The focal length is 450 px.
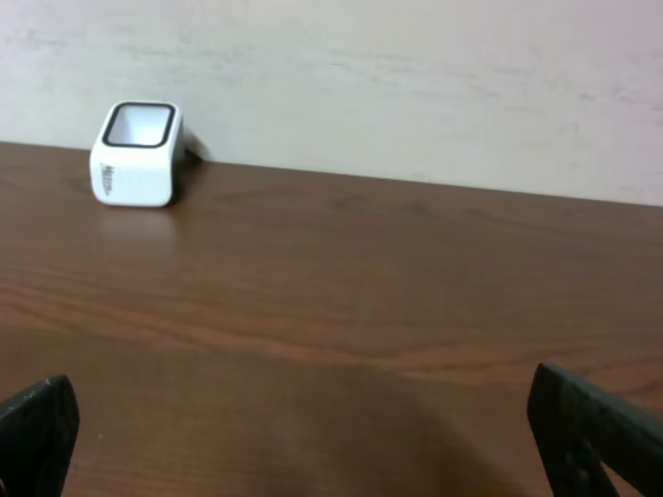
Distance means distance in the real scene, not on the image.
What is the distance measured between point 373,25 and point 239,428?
1.490 feet

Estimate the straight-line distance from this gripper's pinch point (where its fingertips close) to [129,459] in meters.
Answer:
0.209

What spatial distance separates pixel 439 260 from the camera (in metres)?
0.459

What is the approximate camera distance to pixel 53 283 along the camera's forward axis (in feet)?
1.199

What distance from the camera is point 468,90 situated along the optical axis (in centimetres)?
55.5

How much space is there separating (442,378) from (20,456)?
29.4 cm

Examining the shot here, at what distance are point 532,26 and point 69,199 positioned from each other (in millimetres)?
556

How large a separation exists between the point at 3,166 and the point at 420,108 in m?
0.540

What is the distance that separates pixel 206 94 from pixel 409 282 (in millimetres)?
359

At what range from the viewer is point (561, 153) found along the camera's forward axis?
0.593 meters

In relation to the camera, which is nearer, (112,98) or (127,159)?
(127,159)

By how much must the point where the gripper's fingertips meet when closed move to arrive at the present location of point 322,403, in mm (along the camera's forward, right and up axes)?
(203, 1, -69)

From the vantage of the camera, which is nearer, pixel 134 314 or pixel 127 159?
pixel 134 314

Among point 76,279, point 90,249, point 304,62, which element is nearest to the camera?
point 76,279

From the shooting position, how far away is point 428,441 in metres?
0.285

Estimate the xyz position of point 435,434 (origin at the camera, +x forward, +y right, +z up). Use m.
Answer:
(0.289, 0.065, -0.118)

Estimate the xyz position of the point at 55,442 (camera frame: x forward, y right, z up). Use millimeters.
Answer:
(83, -54, -38)

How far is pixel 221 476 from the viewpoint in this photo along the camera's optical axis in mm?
248

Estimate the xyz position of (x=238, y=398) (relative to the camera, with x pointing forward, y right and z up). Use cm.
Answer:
(29.4, -6.2, -10.0)

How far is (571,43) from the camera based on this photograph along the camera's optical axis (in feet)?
1.709

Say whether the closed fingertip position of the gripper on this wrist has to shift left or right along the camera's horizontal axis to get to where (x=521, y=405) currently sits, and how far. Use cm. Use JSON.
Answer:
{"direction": "right", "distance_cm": 13.7}

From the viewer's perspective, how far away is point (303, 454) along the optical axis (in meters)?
0.266

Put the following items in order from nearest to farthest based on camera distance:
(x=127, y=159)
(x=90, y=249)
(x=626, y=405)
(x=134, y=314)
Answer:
(x=626, y=405)
(x=134, y=314)
(x=90, y=249)
(x=127, y=159)

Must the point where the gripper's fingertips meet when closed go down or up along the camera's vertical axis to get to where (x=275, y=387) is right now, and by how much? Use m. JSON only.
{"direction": "down", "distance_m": 0.061}

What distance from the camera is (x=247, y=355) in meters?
0.326

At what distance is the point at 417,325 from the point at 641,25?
42.6cm

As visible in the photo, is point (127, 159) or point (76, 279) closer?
point (76, 279)
